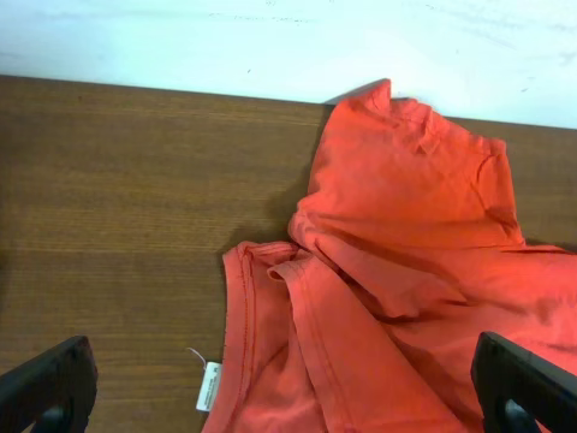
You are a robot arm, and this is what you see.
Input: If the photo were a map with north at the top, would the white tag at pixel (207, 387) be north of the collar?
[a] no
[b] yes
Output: a
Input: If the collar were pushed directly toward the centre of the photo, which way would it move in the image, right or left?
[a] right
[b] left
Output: b
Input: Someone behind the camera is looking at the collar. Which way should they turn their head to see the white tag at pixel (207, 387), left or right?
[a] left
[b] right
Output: a
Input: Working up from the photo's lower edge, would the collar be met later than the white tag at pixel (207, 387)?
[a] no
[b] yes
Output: b
